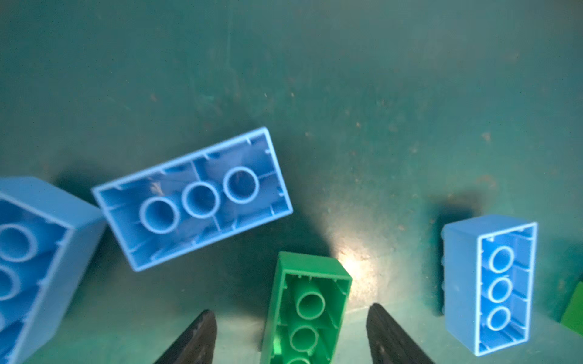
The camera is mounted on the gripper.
1. Quick check: how far is pixel (342, 134) from the green brick @ (307, 302)? Measure in inches.
About 3.1 inches.
2. How far does the green brick @ (307, 302) lie from the point of view of this shot? Measure in inches.
About 3.8 inches.
3. Tell me how far into the scene pixel (342, 134) sits, measured from the camera. Measure in inches.
About 4.1 inches.
4. Report the point-to-point distance between pixel (46, 99) and pixel (183, 201). Measure in inches.
About 2.8 inches.
5. If I'm looking through this camera, how far away is pixel (46, 99)? Measure in inches.
About 3.3 inches.
6. Give an estimate of the distance between pixel (379, 60) and pixel (512, 244). Measure in inches.
About 4.4 inches.
7. Estimate how far pixel (475, 261) lies from pixel (107, 253) in the physical scene. Measure in inches.
About 7.0 inches.
